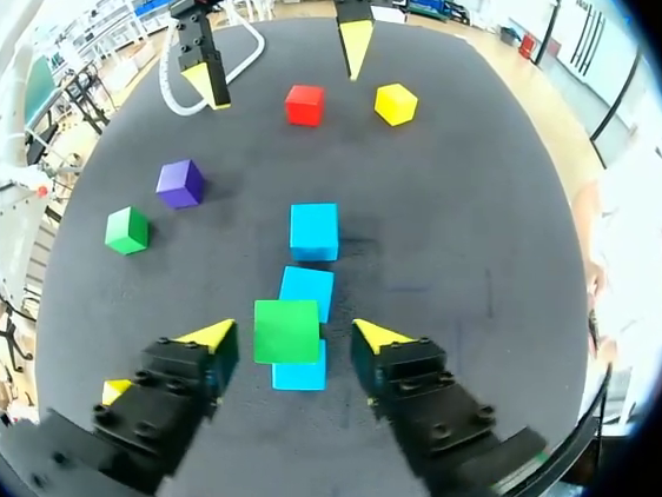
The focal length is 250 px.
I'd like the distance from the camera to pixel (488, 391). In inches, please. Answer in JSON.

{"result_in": 5.7}

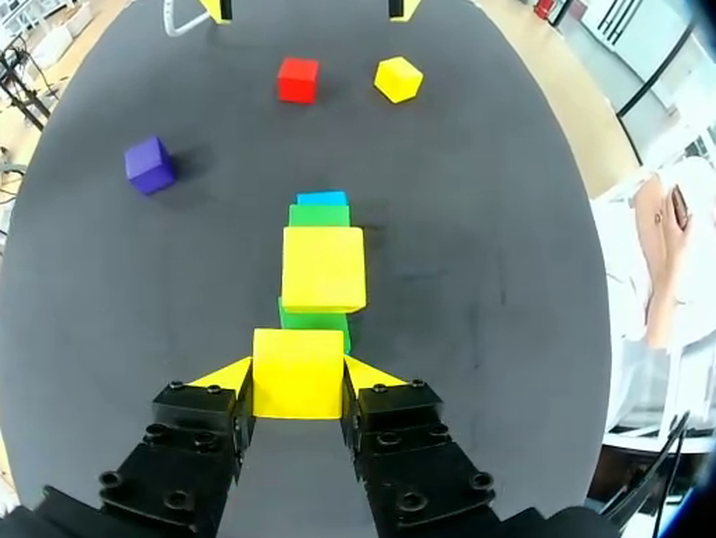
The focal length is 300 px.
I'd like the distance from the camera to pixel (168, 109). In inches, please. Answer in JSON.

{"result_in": 8.0}

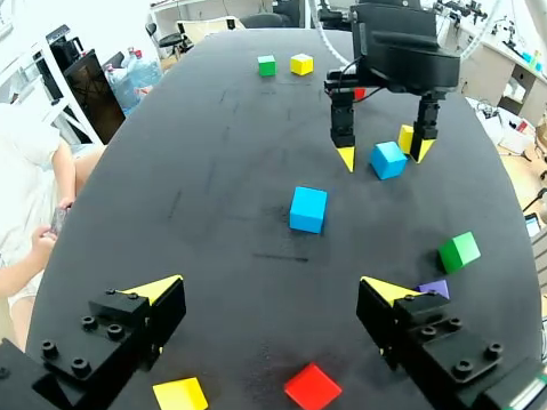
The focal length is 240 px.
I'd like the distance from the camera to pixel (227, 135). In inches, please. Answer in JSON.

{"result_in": 12.5}

